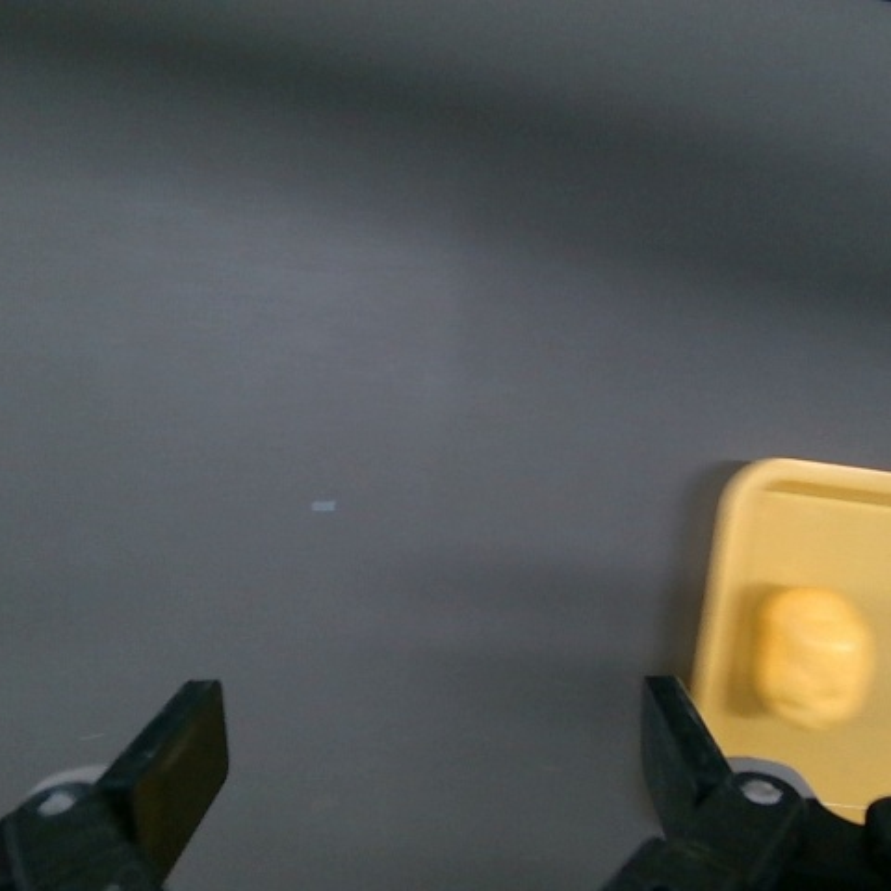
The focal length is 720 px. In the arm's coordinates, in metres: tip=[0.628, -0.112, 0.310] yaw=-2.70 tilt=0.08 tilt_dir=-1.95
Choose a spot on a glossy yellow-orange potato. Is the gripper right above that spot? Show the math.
Glossy yellow-orange potato: at (815, 641)
Where the gripper would land: (439, 530)
Error right in the image ≈ 0.232 m
Error up in the image ≈ -0.068 m
Image right, in the arm's axes = (cos(yaw), sin(yaw)) = (cos(-2.70), sin(-2.70)) = (-0.904, -0.427)
Image up, in the arm's axes = (-sin(yaw), cos(yaw)) = (0.427, -0.904)
Move = error right * image right + error up * image up = 0.232 * (-0.904, -0.427) + (-0.068) * (0.427, -0.904) = (-0.239, -0.038) m
New position = tip + move = (0.628, -0.112) + (-0.239, -0.038) = (0.389, -0.150) m
Length of the move = sqrt((-0.239)^2 + (-0.038)^2) = 0.242 m
Lined up (within 0.02 m)? 0.242 >= 0.02, so no
